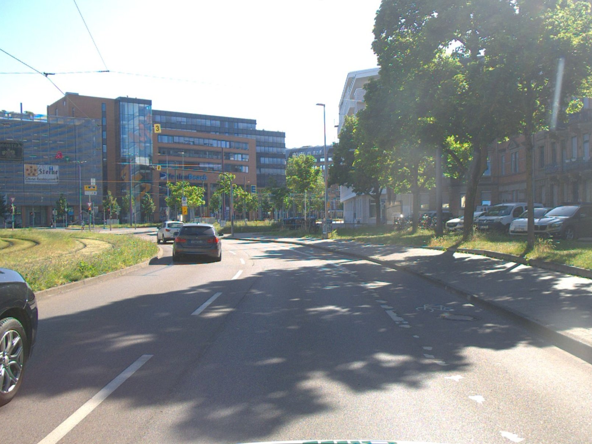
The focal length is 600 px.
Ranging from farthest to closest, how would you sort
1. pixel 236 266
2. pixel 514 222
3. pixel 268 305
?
pixel 514 222 → pixel 236 266 → pixel 268 305

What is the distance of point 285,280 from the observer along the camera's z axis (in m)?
15.1

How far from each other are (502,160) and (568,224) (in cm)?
4315

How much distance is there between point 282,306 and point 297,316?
111 centimetres

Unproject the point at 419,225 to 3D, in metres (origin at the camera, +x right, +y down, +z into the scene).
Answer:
(8.25, 0.19, 39.55)

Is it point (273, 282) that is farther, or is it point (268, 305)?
point (273, 282)

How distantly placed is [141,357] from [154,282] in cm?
808

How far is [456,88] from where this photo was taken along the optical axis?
1755 centimetres

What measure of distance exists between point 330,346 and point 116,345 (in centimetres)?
257

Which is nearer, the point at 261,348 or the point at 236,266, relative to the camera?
the point at 261,348

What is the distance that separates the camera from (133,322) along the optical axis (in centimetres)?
886

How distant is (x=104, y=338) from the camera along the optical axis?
25.3ft

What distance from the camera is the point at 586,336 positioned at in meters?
7.11

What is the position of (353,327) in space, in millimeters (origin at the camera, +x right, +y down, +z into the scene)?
(835, 1444, 8561)

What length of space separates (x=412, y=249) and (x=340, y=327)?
55.5 feet

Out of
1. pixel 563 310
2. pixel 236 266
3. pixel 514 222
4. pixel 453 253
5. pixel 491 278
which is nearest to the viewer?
pixel 563 310

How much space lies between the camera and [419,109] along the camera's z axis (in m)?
18.2

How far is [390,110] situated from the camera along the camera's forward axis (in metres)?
21.7

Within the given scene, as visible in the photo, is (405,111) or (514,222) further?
(514,222)

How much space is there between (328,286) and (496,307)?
4.47 m

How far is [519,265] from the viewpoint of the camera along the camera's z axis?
15532 mm

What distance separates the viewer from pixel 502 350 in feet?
22.7

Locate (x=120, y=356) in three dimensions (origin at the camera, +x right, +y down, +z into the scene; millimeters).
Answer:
(-1931, 1408, 6677)
